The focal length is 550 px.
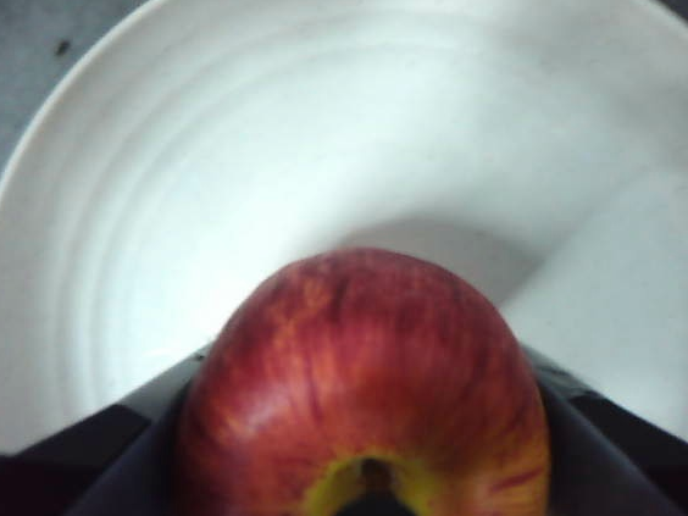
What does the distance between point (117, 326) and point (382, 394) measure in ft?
0.310

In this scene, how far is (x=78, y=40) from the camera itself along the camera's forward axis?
0.148 meters

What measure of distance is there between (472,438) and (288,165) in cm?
8.6

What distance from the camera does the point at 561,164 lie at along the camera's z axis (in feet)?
0.456

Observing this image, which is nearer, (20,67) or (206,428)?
(206,428)

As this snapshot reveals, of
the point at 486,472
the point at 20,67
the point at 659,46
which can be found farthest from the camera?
the point at 20,67

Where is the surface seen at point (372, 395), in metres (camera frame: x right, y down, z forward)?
(0.004, 0.020, 0.078)

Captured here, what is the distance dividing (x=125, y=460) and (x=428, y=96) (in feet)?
0.335

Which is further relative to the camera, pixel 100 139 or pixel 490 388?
pixel 100 139

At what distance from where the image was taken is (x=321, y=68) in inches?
5.41

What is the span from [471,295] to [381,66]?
70 millimetres

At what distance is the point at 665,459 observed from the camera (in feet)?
0.263

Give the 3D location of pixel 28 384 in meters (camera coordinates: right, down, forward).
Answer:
(-0.078, 0.031, 0.141)

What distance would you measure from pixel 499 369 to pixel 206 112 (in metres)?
0.096

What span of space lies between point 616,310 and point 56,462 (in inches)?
5.08

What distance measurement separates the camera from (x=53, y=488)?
0.070 meters

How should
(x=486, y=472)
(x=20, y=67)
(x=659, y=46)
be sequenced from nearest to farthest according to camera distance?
(x=486, y=472), (x=659, y=46), (x=20, y=67)

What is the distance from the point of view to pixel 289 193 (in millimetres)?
143

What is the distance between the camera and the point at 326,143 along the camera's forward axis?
0.461ft

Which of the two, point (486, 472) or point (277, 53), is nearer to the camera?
point (486, 472)

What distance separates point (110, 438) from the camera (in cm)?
8.7

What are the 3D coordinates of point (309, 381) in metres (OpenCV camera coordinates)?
(-0.005, 0.018, 0.079)

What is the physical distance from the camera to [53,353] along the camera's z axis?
14.3 centimetres
